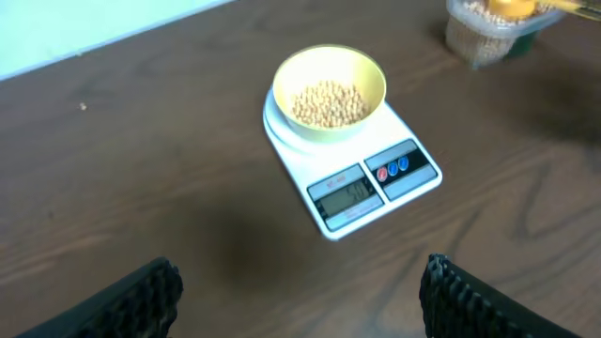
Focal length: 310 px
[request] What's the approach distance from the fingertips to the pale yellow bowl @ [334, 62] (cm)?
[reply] 30.9 cm
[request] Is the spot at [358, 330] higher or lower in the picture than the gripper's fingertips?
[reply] lower
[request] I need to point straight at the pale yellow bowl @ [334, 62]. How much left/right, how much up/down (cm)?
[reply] right: 3.8 cm, up: 2.7 cm
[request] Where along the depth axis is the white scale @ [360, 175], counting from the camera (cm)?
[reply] 33.7 cm
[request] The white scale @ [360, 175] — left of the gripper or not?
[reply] no
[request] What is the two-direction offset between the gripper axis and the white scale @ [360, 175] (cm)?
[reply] right: 6.3 cm, down: 8.2 cm
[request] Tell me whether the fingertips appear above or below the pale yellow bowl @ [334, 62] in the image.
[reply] below
